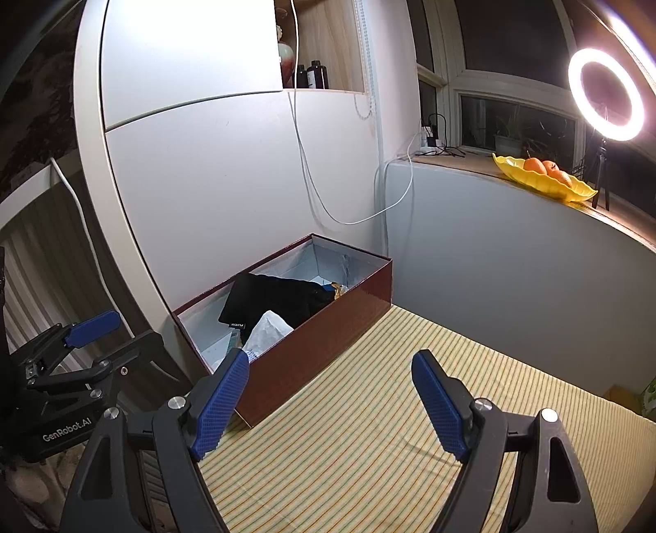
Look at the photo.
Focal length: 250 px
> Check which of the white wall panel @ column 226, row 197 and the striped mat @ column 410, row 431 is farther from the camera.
white wall panel
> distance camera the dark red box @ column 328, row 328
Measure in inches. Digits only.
12.9
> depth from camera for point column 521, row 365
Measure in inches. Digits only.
11.9
